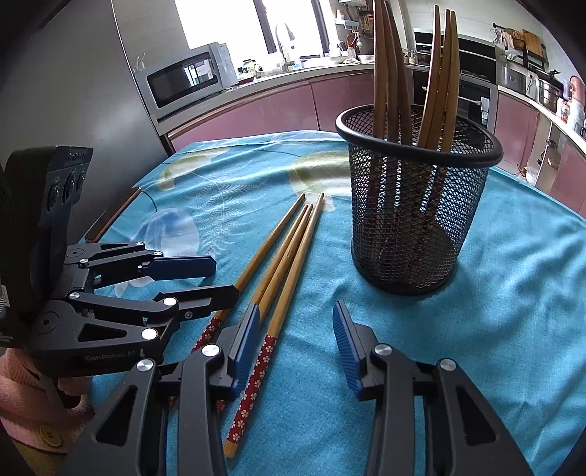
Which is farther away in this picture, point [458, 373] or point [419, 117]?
point [419, 117]
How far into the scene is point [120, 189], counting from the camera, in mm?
475 millimetres
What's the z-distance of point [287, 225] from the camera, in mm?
202 millimetres
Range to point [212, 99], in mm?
625 millimetres
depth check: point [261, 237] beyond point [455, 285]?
yes
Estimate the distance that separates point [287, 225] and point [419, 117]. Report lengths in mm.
143 millimetres
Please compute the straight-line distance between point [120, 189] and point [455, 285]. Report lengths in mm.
724 millimetres
